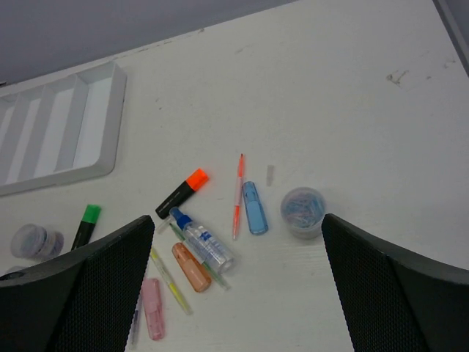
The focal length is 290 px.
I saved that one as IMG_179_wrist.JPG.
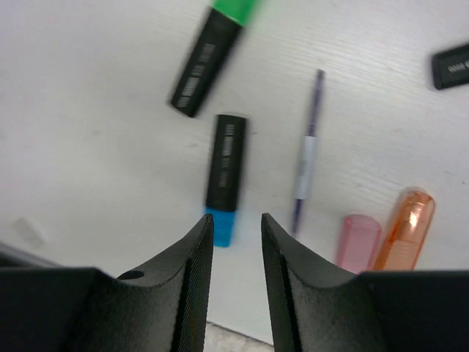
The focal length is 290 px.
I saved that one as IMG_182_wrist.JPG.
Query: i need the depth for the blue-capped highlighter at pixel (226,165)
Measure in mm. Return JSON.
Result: {"value_mm": 216}
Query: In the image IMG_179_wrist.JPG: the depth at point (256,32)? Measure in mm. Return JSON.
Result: {"value_mm": 601}
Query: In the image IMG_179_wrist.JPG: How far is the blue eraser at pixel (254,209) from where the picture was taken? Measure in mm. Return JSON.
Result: {"value_mm": 433}
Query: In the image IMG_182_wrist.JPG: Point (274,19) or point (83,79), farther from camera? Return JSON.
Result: {"value": "point (83,79)"}
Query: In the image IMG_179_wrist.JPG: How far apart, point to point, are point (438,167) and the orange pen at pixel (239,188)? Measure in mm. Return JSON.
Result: {"value_mm": 287}
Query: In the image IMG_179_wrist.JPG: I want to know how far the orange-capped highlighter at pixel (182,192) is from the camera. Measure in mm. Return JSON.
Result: {"value_mm": 479}
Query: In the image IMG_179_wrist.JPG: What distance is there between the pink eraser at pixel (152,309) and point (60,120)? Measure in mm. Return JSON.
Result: {"value_mm": 503}
